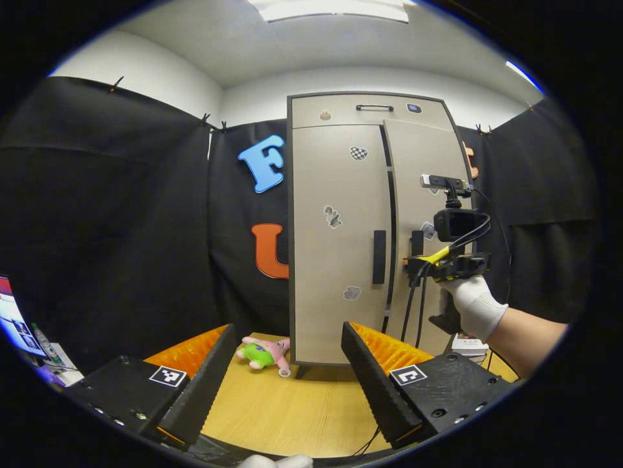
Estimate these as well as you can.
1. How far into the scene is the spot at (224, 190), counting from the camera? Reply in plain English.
The range from the camera to the spot at (224, 190) is 1043 mm.
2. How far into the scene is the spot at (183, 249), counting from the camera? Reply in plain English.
The range from the camera to the spot at (183, 249) is 838 mm.
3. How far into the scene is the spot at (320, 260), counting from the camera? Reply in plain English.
The range from the camera to the spot at (320, 260) is 535 mm.
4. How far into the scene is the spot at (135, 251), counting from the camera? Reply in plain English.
The range from the camera to the spot at (135, 251) is 600 mm.
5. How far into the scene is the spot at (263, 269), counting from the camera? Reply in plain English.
The range from the camera to the spot at (263, 269) is 1059 mm.
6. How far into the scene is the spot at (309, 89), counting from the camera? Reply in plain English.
The range from the camera to the spot at (309, 89) is 1346 mm.
